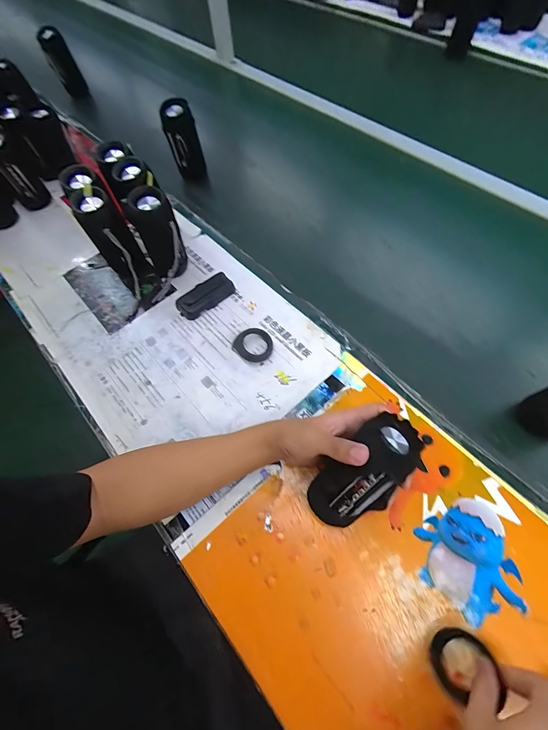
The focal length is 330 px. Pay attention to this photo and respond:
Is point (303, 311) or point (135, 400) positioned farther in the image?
point (303, 311)

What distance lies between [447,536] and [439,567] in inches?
1.45

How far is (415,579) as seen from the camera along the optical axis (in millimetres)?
385

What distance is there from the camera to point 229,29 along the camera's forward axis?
1054mm

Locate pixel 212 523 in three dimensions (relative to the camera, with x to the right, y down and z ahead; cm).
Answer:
(-8.0, 20.8, 42.7)

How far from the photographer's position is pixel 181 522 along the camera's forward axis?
0.431 metres

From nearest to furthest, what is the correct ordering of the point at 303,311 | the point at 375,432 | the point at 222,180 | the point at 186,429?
the point at 375,432 < the point at 186,429 < the point at 303,311 < the point at 222,180

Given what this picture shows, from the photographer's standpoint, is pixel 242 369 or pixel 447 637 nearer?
pixel 447 637

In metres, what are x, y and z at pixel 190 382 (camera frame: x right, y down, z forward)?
(-0.135, 0.028, 0.526)

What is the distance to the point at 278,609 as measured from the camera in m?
0.386

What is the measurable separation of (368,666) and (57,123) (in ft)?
3.504

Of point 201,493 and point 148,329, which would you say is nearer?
point 201,493

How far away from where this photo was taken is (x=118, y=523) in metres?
0.388

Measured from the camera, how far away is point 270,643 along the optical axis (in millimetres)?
372

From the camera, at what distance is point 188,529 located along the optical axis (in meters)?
0.426

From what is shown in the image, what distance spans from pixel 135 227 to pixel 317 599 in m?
0.687

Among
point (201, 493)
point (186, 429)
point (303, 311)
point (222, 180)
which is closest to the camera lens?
point (201, 493)

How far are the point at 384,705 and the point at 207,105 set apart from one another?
3.269 ft

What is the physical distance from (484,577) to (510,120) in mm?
1377

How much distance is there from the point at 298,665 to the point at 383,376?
37.8cm

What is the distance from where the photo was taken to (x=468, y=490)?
42.6 centimetres

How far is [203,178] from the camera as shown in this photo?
2.602ft

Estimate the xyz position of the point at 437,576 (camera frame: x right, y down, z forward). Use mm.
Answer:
(193, 250, 384)
